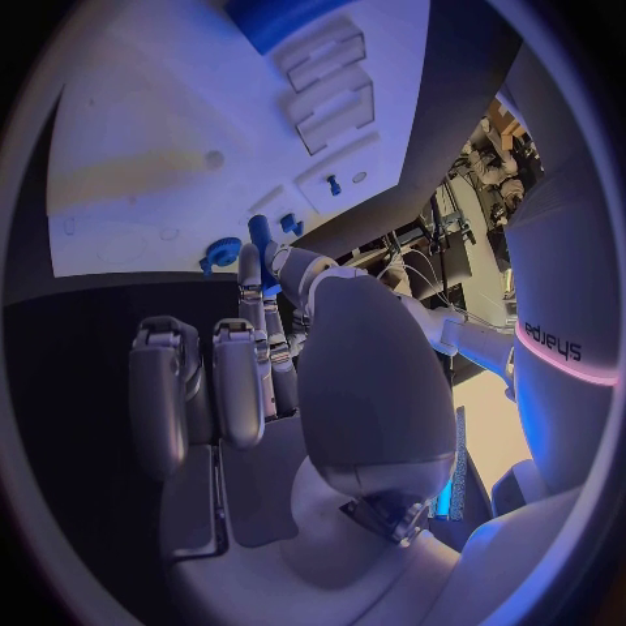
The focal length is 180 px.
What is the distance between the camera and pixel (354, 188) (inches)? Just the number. 9.8
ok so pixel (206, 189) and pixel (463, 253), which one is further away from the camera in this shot pixel (463, 253)
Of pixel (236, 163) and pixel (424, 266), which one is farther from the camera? pixel (424, 266)
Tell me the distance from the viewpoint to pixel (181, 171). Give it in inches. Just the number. 4.3
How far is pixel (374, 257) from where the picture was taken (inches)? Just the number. 63.2
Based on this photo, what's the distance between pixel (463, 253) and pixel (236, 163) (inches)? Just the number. 67.9
